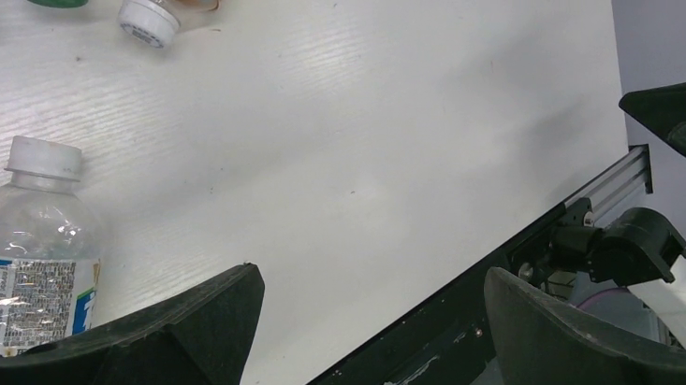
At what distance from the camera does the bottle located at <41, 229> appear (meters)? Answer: 0.21 meters.
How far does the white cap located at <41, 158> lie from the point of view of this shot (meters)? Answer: 0.21 meters.
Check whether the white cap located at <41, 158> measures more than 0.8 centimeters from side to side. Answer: Yes.
